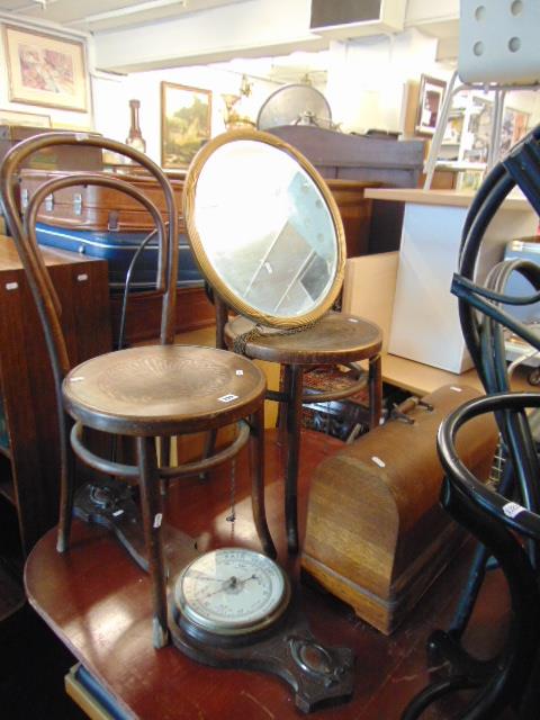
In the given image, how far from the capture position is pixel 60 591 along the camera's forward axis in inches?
48.2

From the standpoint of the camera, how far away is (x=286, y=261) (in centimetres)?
151

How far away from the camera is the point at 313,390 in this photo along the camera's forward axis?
1.61 m

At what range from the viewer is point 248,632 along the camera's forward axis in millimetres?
1052

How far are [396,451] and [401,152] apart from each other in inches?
79.7

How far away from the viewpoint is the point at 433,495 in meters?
1.12

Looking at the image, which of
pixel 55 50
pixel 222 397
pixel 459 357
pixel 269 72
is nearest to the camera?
pixel 222 397

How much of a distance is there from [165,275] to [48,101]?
21.1 feet

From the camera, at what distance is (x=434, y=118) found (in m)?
4.63

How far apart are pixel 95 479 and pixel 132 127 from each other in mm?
5583

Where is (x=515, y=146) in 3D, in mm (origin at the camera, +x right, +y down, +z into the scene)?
(337, -292, 705)

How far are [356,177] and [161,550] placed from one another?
2.46 metres

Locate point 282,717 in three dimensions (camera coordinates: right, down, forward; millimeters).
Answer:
(24, 665, 958)

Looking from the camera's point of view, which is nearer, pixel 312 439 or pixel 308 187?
pixel 308 187

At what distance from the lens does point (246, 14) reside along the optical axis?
16.7 ft

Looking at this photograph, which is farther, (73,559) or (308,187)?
(308,187)

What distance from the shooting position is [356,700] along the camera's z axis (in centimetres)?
100

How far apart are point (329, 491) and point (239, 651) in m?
0.37

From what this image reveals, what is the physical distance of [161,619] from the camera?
106 centimetres

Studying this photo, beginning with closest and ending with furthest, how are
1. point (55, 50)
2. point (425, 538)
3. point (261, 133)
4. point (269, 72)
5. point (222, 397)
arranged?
1. point (222, 397)
2. point (425, 538)
3. point (261, 133)
4. point (55, 50)
5. point (269, 72)

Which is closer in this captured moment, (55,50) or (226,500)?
(226,500)

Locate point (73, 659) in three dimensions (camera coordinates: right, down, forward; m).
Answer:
(-0.60, 0.92, 1.58)

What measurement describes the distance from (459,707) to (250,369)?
0.78 m
